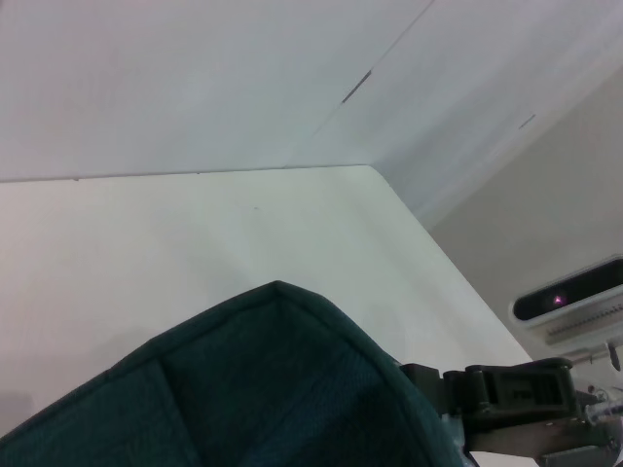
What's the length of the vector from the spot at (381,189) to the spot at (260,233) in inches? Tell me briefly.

Somewhere around 11.4 inches.

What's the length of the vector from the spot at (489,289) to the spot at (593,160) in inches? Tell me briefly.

Somewhere around 15.0 inches.

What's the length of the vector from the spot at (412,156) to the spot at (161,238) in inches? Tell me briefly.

Somewhere around 20.7 inches.

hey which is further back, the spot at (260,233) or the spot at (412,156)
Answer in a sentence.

My answer is the spot at (412,156).

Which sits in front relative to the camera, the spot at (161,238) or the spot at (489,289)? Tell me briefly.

Looks like the spot at (161,238).

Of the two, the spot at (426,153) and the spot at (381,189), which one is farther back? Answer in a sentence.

I'd go with the spot at (426,153).

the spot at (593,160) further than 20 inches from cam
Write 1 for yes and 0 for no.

1

